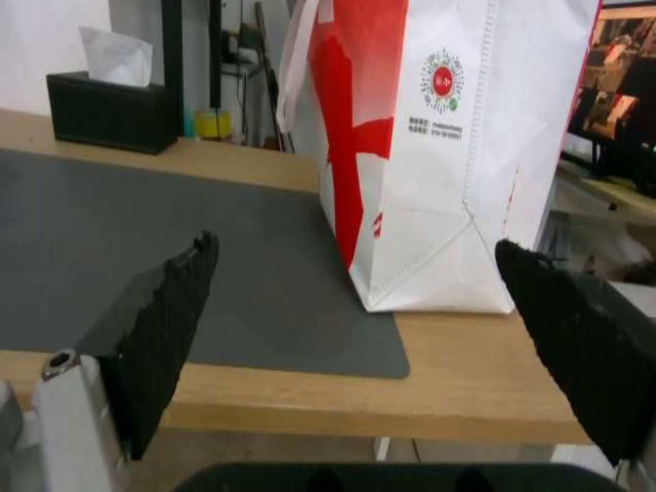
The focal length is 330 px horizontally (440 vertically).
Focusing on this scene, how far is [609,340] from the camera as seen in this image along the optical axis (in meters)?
0.077

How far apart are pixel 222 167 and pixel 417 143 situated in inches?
18.92

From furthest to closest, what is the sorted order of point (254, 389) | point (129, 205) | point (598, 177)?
point (598, 177), point (129, 205), point (254, 389)

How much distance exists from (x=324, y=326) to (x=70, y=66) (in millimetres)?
799

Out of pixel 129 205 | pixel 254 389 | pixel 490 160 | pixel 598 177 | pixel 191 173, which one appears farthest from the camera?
pixel 598 177

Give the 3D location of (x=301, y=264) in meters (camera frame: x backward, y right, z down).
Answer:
(-0.440, -0.036, 0.021)

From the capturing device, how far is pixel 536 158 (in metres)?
0.351

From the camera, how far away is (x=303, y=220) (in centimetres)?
54.5

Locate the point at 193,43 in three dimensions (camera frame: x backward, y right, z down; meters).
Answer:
(-1.222, -0.505, -0.557)

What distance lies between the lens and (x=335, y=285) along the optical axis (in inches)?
16.29

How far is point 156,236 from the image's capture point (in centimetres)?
44.4

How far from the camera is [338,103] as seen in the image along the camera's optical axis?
0.358 metres

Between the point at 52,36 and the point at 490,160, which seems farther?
the point at 52,36

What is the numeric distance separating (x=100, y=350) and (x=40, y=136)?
807mm

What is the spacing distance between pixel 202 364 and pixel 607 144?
139.3 cm

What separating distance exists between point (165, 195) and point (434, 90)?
0.436m

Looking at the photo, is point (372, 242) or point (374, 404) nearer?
point (374, 404)

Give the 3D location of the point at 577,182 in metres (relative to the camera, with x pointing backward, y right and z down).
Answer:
(-1.174, 0.887, -0.165)

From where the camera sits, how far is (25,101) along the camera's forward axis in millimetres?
764

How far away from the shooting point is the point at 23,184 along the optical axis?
49.3 cm

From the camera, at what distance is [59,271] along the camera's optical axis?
36.0 cm

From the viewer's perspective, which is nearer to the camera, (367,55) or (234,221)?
(367,55)

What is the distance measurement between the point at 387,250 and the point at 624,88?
126.7 cm
